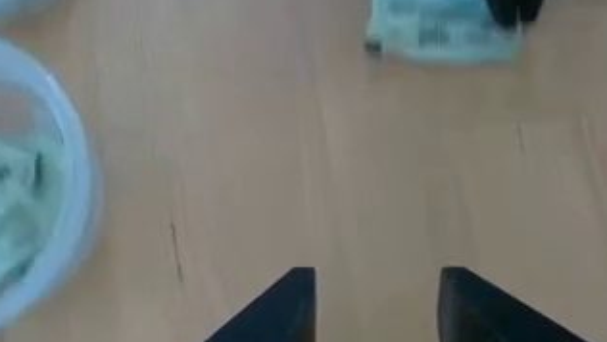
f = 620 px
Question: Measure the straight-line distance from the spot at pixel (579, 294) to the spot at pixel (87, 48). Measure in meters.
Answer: 0.224

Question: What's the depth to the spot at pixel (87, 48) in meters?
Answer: 0.273

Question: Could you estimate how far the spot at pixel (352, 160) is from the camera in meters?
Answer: 0.248

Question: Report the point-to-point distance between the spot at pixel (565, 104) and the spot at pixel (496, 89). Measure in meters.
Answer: 0.027

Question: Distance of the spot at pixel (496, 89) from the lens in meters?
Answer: 0.248

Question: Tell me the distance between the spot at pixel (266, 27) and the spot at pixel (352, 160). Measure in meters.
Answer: 0.069

